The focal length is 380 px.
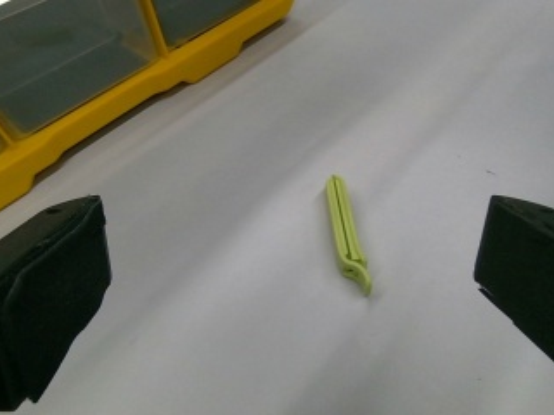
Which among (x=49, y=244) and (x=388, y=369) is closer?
(x=49, y=244)

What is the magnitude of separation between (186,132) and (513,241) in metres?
0.220

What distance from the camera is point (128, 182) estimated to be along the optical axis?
9.18 inches

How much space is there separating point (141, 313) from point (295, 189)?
10.5 cm

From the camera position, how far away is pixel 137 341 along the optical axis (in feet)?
0.550

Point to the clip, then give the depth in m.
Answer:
(347, 234), 0.180 m

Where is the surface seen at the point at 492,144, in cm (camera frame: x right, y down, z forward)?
(12.7, -3.7, 22.4)

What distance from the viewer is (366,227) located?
196 mm

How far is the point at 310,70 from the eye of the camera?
0.292m

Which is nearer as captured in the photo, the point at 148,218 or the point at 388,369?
the point at 388,369

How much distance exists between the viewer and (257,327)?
167mm

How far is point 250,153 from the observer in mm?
239

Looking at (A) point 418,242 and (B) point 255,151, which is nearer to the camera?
(A) point 418,242

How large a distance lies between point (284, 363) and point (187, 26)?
0.247m

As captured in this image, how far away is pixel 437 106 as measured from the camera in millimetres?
251

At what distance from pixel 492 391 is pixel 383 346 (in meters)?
0.041

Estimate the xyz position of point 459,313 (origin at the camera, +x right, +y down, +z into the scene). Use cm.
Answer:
(7.8, 4.6, 16.3)

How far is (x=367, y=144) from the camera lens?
234 mm
